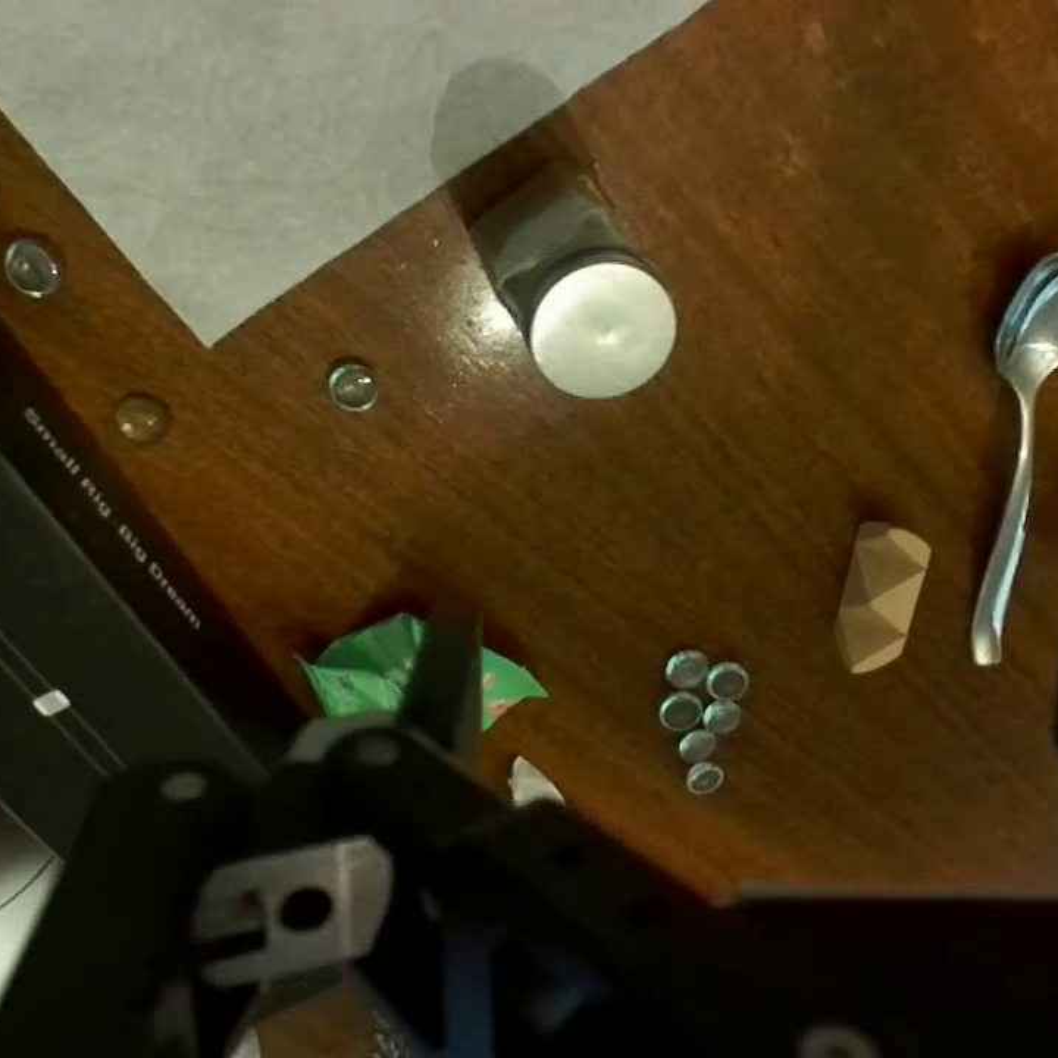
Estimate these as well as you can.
Question: Not the length, the width: how wide is the small wooden block (centimetres)? Digits only.
Answer: 3.2

Question: The spoon near x=1054, y=303 and the small wooden block near x=889, y=563: distance (centimetres)? Digits only.
Answer: 12.5

